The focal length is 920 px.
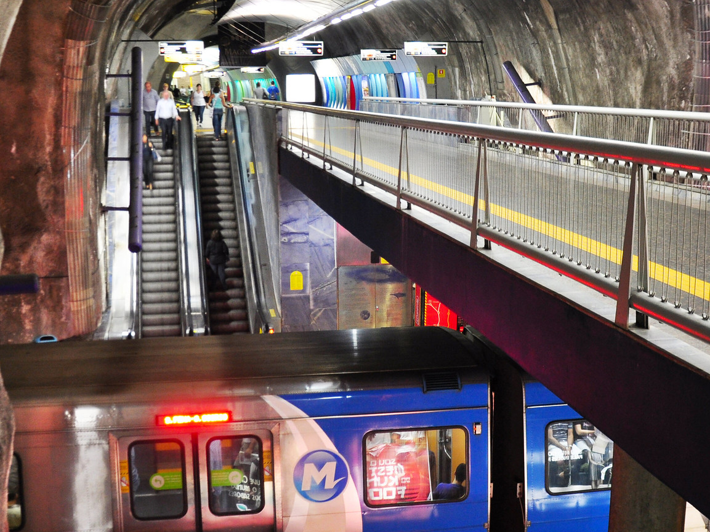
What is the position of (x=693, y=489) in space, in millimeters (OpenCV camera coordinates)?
(1433, 947, 3858)

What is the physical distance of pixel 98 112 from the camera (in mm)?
16561

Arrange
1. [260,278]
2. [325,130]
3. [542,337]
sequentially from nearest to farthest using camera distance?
[542,337] → [325,130] → [260,278]

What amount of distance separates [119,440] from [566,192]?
4517 millimetres

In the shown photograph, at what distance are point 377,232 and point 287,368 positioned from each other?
2.56m

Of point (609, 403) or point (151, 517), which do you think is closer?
point (609, 403)

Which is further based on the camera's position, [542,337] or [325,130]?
[325,130]

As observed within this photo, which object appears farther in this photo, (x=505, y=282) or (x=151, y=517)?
(x=151, y=517)

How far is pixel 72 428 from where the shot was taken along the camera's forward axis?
8064 mm

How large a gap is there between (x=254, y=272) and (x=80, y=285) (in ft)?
18.2

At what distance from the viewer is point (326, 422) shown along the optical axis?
27.3ft

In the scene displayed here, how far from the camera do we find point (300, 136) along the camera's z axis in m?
18.3

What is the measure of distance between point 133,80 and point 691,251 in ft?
40.0

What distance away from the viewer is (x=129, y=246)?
15.2m

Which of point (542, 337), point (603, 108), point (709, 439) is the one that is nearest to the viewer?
point (709, 439)

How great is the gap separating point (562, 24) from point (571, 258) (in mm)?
16035

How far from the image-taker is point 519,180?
6.71 metres

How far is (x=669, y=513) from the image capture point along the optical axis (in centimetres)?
693

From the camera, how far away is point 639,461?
437cm

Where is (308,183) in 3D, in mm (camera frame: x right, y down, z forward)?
(-838, -1488, 16662)

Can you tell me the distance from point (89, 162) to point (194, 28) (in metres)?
27.7

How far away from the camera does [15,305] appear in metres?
14.0

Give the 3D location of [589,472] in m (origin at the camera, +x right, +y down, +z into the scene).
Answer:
(2.27, 2.00, 8.85)
